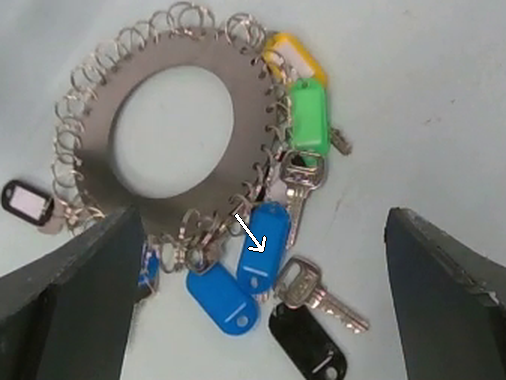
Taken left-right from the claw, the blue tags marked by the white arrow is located 0.002 metres to the left.
